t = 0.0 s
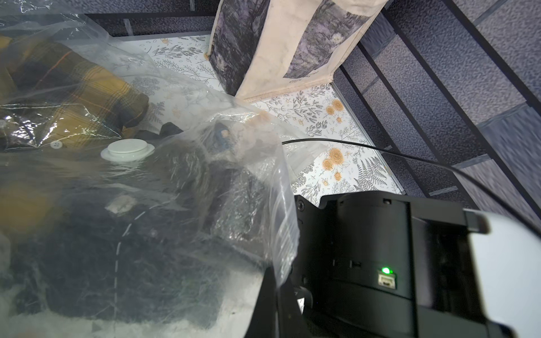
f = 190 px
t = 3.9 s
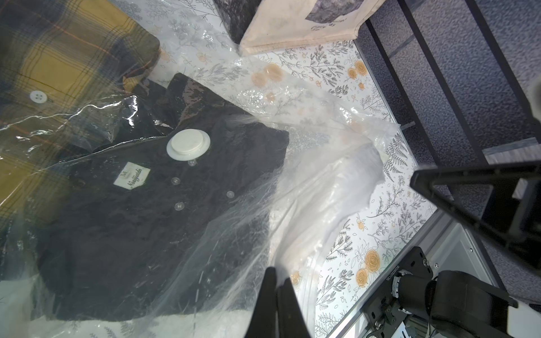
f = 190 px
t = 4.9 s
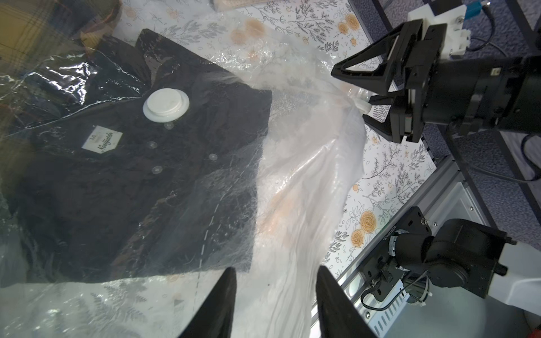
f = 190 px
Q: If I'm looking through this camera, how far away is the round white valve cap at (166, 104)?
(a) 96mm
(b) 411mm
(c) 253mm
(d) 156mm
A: c
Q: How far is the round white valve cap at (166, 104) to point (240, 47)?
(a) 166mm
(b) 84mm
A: a
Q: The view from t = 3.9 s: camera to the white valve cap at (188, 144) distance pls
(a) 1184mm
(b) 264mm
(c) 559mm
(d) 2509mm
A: b
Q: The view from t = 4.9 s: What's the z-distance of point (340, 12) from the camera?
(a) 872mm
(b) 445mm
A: b
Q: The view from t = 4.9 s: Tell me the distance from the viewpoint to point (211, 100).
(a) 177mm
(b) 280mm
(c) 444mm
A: b
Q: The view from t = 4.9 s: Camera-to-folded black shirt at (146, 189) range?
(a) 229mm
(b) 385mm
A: a
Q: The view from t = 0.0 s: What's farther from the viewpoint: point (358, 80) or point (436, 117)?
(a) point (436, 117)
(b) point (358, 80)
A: b
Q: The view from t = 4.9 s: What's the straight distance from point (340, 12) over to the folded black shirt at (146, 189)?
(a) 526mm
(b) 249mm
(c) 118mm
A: a
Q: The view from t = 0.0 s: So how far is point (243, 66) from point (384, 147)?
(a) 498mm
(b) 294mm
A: a
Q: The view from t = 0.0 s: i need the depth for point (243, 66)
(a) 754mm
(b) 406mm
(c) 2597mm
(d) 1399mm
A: b
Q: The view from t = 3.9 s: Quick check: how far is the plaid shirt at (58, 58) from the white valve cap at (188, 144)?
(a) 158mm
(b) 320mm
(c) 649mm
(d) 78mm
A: a
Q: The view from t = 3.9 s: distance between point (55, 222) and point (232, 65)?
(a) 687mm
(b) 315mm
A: b
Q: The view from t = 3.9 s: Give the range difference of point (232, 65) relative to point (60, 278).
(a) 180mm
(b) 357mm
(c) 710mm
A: a
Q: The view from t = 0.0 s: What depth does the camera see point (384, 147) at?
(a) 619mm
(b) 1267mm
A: a
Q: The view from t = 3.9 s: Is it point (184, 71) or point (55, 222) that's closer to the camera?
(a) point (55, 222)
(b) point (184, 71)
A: a
